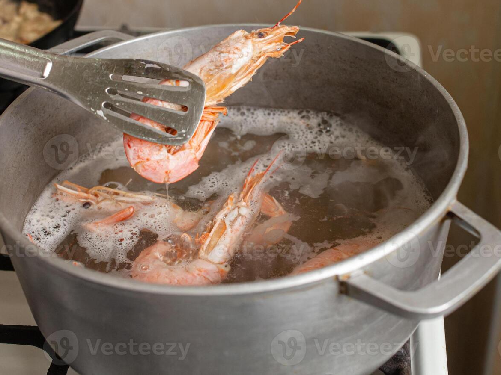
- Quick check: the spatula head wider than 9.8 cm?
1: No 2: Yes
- 1: No
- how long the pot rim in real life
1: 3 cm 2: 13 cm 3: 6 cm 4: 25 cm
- 4: 25 cm
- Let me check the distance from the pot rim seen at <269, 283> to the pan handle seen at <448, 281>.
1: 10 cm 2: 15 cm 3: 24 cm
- 1: 10 cm
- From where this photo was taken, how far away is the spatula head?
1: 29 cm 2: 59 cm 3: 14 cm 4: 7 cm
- 2: 59 cm
